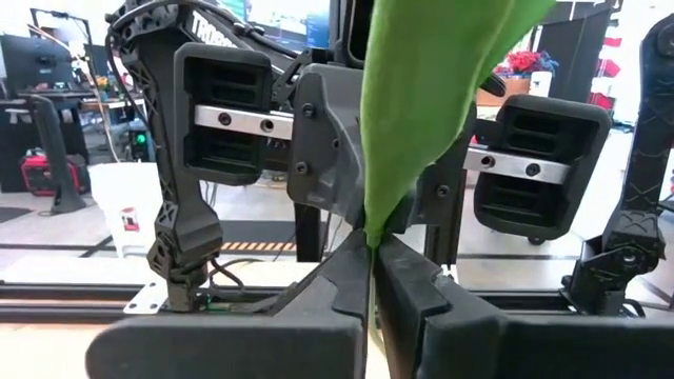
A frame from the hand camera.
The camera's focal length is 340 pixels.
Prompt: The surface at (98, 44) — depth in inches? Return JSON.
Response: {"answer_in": 155.6}

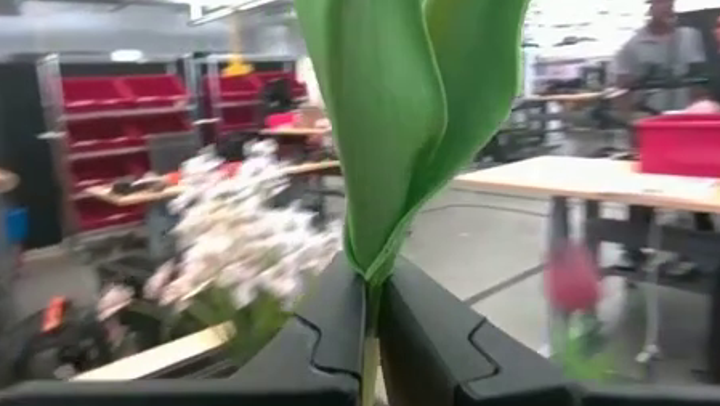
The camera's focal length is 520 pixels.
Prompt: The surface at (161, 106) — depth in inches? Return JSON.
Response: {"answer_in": 165.3}

